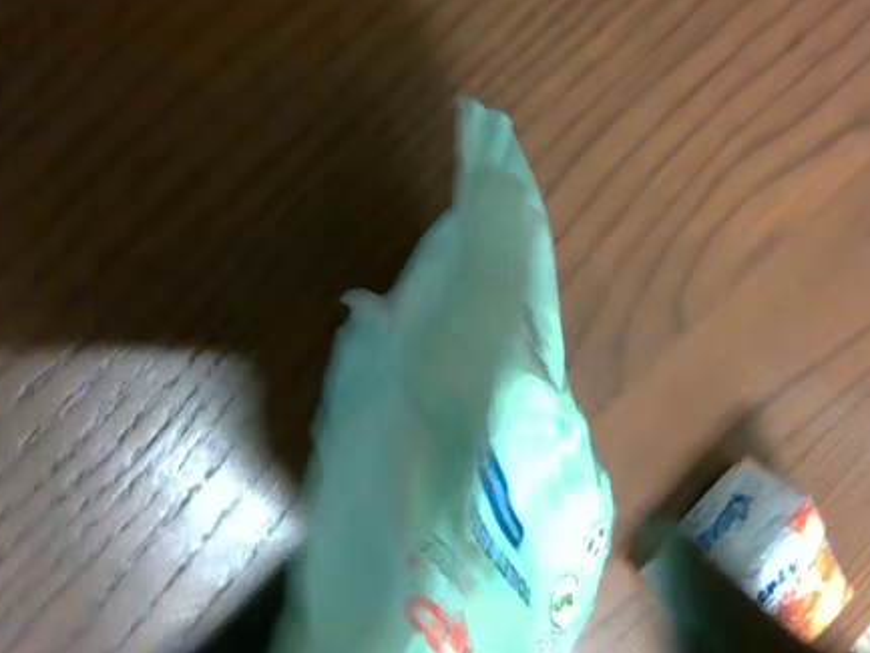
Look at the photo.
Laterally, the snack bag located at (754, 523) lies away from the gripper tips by eight centimetres right.
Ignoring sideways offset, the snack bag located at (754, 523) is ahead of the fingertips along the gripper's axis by eight centimetres.
